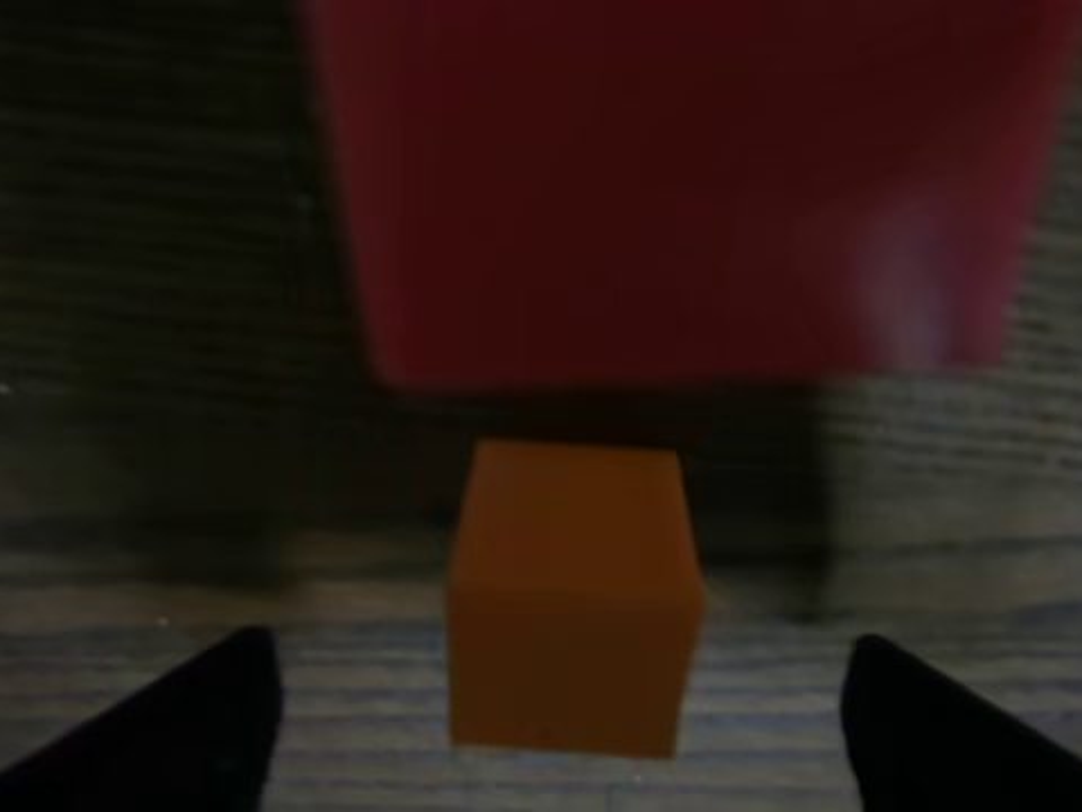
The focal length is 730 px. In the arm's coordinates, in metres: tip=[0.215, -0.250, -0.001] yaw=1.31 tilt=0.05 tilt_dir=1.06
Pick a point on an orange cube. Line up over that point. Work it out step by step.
Orange cube: pixel (573, 598)
Going straight down, the gripper lands at: (555, 608)
Offset right in the image ≈ 0.002 m
Offset up in the image ≈ 0.026 m
Image right, in the arm's axes = (cos(yaw), sin(yaw)) = (cos(1.31), sin(1.31)) = (0.258, 0.966)
Image up, in the arm's axes = (-sin(yaw), cos(yaw)) = (-0.966, 0.258)
Move = offset right * image right + offset up * image up = 0.002 * (0.258, 0.966) + 0.026 * (-0.966, 0.258) = (-0.025, 0.009) m
Target = tip + move = (0.215, -0.250) + (-0.025, 0.009) = (0.190, -0.241) m
Distance to move = sqrt((-0.025)^2 + 0.009^2) = 0.027 m
Already lined up (within 0.02 m)? 0.027 >= 0.02, so no
